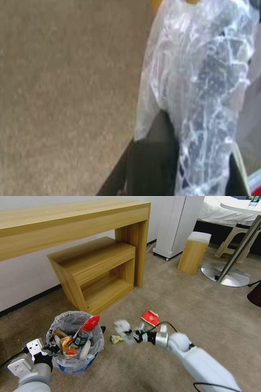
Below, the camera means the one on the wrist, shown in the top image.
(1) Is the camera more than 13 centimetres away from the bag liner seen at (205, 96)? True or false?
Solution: false
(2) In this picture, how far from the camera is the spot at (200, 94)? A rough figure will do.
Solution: 10 centimetres
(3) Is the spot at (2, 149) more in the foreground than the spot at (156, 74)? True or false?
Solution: false
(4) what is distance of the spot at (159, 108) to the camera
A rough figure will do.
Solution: 14 centimetres
